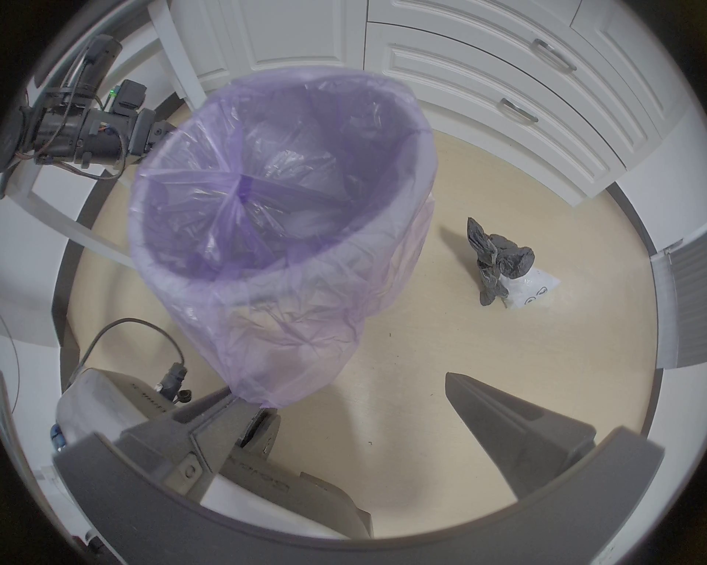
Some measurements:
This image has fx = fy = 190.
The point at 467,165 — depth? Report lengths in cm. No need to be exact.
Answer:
41 cm.
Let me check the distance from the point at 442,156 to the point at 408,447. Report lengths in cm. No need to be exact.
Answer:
64 cm.
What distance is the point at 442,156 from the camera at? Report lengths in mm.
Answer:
412 mm.
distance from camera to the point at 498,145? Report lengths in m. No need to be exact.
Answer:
0.39 m.
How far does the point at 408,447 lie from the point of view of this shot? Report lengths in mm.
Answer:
257 mm.
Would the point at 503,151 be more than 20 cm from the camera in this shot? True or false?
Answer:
True.
